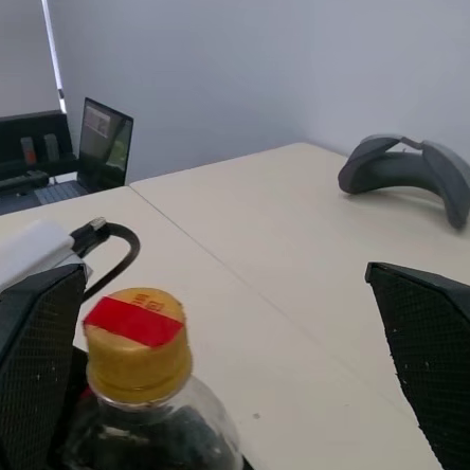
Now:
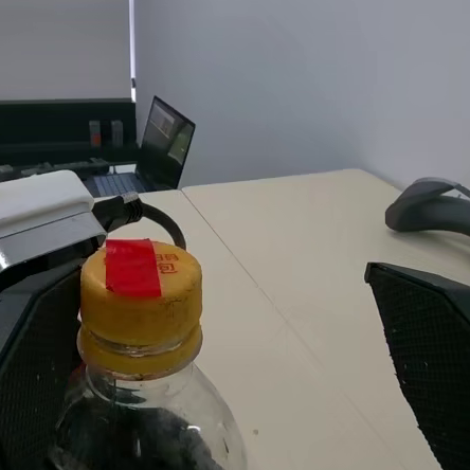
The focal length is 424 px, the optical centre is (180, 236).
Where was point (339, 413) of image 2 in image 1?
[337, 381]
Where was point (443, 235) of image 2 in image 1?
[395, 191]
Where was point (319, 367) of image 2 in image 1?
[306, 339]
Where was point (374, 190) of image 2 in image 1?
[319, 159]
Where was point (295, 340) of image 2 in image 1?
[276, 315]
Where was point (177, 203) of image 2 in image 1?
[127, 200]
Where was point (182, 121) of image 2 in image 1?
[120, 118]
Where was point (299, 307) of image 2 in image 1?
[272, 282]
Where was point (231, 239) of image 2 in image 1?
[189, 227]
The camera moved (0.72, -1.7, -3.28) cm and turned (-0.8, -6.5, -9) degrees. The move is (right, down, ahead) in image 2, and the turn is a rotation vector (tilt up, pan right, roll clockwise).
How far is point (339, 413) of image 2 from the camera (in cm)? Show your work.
In image 1: (337, 381)
Lens distortion: small
Without the rotation = (337, 381) rotated by (0.8, 6.5, 9) degrees = (367, 409)
Shift in x = 367 - 339 = 28 px
Pixels from centre = 367 - 180 = 187 px
Depth = (focal length × move right - pixels from centre × move ahead) / shift = (424 × 0.72 - 187 × (-3.28)) / 28 = (305.28 - (-613.36)) / 28 = 918.64 / 28 = 32.8 cm
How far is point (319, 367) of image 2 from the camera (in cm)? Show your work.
In image 1: (306, 339)
Lens distortion: small
Without the rotation = (306, 339) rotated by (0.8, 6.5, 9) degrees = (341, 360)
Shift in x = 341 - 319 = 22 px
Pixels from centre = 341 - 180 = 161 px
Depth = (focal length × move right - pixels from centre × move ahead) / shift = (424 × 0.72 - 161 × (-3.28)) / 22 = (305.28 - (-528.08)) / 22 = 833.36 / 22 = 37.9 cm
